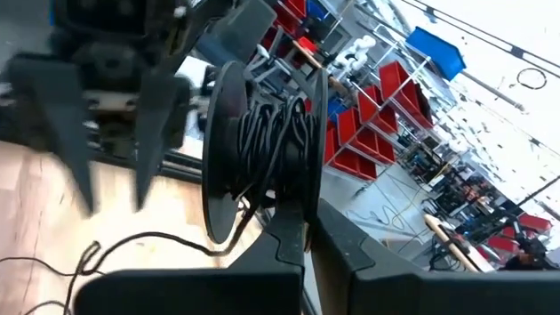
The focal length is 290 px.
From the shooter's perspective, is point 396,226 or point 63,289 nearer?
point 63,289

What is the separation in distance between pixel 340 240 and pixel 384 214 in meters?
4.44

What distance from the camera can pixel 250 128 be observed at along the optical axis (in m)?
0.12

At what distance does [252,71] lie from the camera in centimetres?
348.1

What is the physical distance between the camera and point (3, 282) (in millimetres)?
323

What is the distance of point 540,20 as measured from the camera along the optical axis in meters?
3.21

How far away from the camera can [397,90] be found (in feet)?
9.45

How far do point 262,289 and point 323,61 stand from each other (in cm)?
416.5

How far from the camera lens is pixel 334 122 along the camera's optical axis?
11.197ft

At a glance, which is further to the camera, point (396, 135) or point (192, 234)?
point (396, 135)

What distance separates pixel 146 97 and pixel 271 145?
0.313 ft

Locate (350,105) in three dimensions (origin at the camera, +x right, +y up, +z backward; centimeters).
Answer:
(84.0, 61.8, -342.3)

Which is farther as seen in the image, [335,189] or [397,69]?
[335,189]

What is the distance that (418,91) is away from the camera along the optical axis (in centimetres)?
311.3

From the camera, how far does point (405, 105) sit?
119.76 inches

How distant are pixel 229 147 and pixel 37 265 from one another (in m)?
0.39

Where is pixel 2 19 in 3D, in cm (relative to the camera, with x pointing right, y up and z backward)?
(-172.3, 85.7, -177.6)
